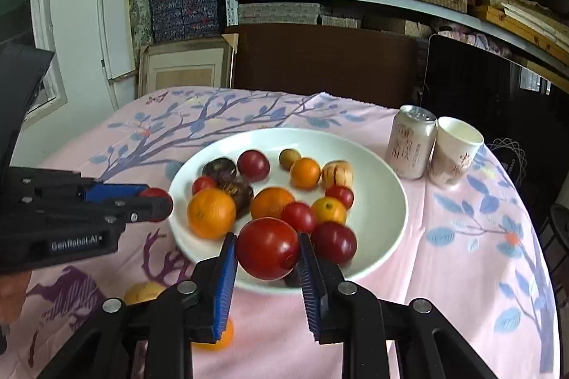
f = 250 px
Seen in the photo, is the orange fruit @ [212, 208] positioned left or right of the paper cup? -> Left
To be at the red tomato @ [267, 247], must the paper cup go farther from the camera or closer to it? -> Closer
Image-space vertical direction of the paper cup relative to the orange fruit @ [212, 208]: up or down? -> Up
